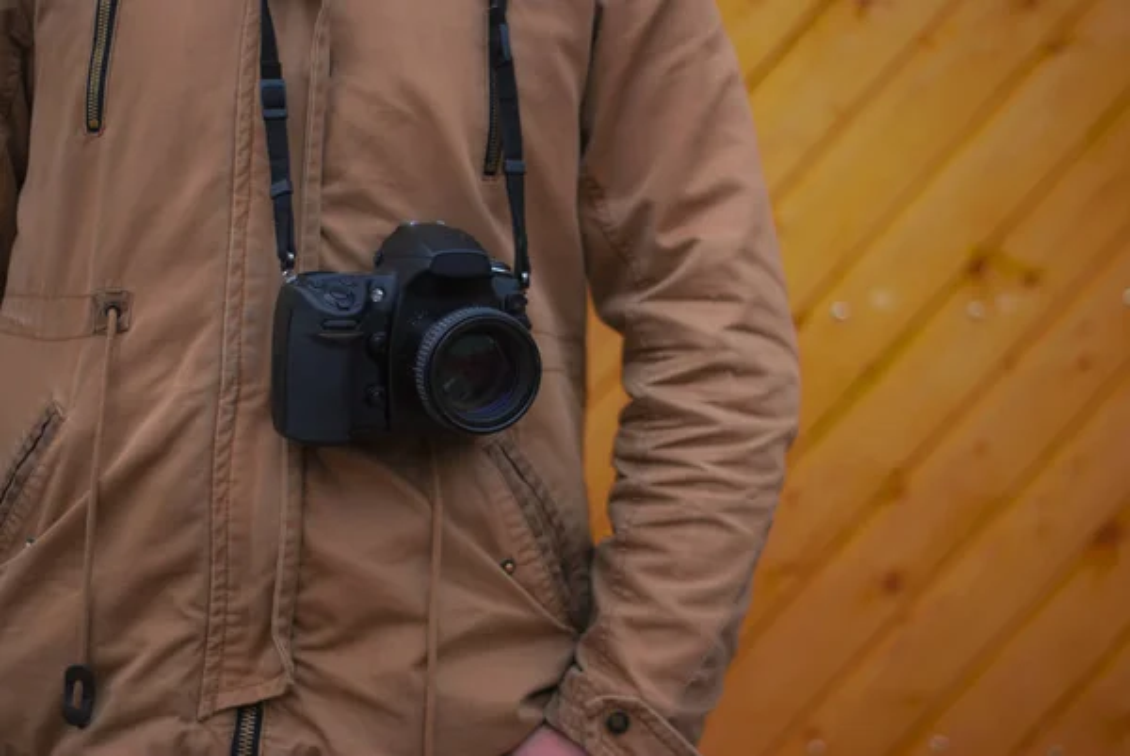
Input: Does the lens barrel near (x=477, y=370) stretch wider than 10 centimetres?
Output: No.
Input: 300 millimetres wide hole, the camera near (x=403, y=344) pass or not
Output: Yes.
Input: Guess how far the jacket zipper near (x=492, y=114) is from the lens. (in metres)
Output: ~0.915 metres.
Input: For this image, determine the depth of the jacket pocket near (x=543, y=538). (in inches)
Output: ~35.8 inches.
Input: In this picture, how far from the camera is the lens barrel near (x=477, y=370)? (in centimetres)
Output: ~87.0 centimetres.
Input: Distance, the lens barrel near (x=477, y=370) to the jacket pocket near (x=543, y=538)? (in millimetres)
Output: ~108 millimetres.
